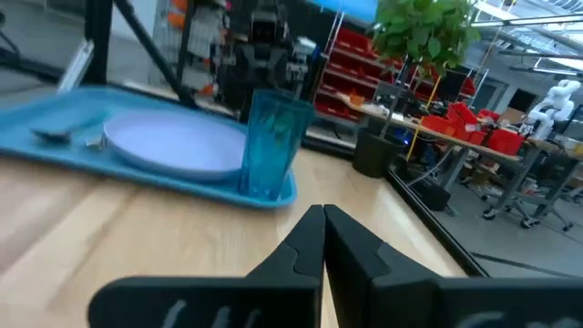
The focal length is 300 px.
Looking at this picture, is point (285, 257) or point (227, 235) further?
point (227, 235)

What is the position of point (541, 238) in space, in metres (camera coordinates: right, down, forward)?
(2.506, 0.736, 2.919)

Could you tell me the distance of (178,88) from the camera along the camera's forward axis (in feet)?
2.218

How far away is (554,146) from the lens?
2534 mm

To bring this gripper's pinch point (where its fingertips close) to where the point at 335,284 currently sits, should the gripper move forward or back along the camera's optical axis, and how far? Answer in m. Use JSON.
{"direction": "back", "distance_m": 0.025}

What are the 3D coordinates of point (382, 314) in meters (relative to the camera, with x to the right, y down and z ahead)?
(0.016, 0.026, 0.051)

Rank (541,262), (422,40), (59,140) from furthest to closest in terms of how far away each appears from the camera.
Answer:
(541,262) > (422,40) > (59,140)

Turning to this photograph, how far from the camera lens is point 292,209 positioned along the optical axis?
0.455 meters

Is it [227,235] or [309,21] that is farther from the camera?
[309,21]

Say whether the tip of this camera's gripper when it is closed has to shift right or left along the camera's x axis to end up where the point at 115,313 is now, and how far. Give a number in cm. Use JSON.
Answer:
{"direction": "left", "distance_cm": 3.3}

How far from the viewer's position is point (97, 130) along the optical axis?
491mm

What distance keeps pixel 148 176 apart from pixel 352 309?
1.212 feet

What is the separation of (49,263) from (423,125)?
2.635m

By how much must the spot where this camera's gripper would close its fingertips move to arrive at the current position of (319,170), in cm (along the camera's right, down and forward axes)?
(4.7, -0.6, 52.1)

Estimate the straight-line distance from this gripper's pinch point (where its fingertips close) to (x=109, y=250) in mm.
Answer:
261

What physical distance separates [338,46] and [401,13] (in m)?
3.925

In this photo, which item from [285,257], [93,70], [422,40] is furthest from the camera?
[93,70]

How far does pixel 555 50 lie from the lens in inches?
169.79

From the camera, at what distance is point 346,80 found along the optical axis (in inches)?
169.08

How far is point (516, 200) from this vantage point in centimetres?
317.2

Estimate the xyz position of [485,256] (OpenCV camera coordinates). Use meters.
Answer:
(1.473, 0.699, 2.223)

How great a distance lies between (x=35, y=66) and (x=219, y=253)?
684mm

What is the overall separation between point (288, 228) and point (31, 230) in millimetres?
274

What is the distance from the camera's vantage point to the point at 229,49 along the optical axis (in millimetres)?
512

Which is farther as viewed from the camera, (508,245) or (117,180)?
(508,245)

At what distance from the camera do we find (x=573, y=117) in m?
2.504

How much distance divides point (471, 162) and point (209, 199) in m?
4.023
